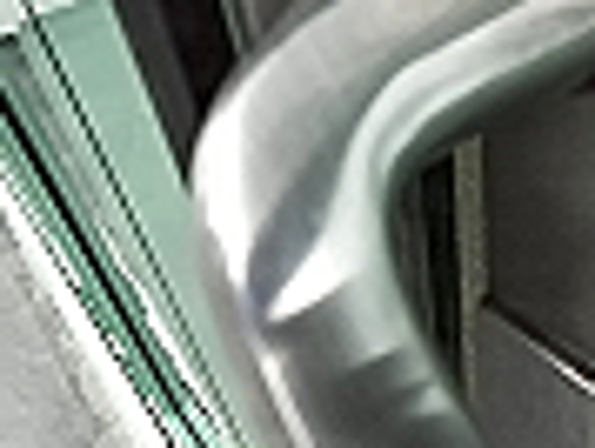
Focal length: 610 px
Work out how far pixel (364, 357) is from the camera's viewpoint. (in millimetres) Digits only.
76
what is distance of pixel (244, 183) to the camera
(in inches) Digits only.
3.0
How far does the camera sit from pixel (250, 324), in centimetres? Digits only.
7.9
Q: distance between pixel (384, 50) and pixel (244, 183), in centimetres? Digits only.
2.3
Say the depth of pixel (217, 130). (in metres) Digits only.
0.078
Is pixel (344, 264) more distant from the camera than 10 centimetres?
No
